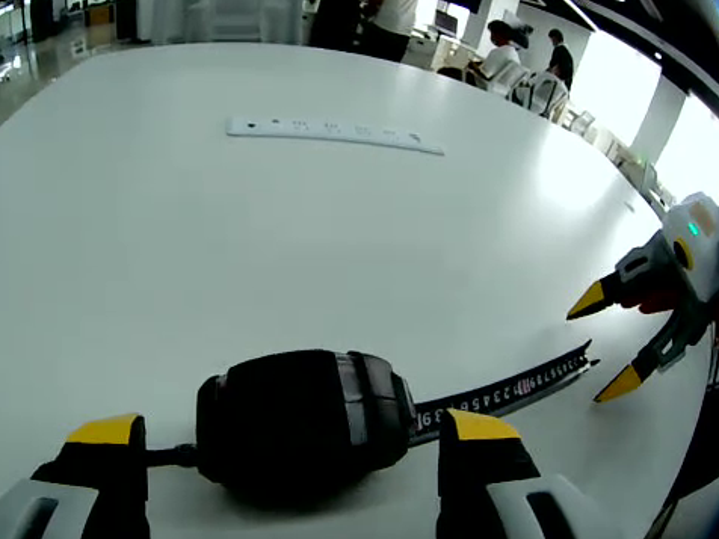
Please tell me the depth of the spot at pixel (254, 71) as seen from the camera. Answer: 0.481 meters
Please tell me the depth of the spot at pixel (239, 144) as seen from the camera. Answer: 0.304 meters
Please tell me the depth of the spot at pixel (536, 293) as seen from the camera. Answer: 0.282 meters
